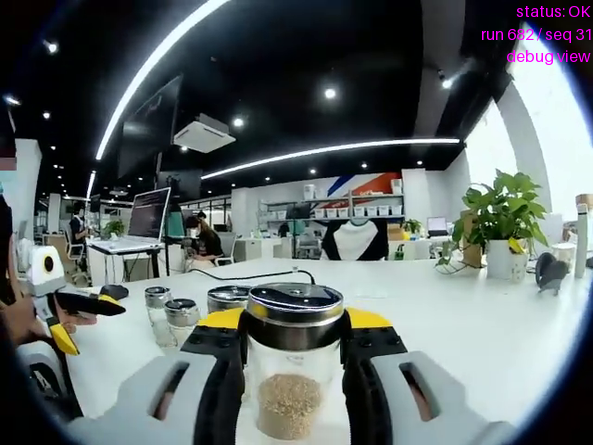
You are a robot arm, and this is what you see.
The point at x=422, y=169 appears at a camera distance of four hundred twenty-three centimetres.
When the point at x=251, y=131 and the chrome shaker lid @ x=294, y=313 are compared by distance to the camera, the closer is the chrome shaker lid @ x=294, y=313.
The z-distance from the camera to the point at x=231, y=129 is three hundred forty-three centimetres.
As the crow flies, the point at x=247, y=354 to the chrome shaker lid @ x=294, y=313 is four centimetres.
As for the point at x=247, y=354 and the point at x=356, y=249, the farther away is the point at x=356, y=249.
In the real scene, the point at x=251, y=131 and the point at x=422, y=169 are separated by four hundred twenty-nine centimetres, point to point.
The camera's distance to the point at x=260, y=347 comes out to nine centimetres.
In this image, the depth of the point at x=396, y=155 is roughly four hundred forty-nine centimetres.
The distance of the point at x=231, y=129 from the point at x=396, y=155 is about four hundred nine centimetres.
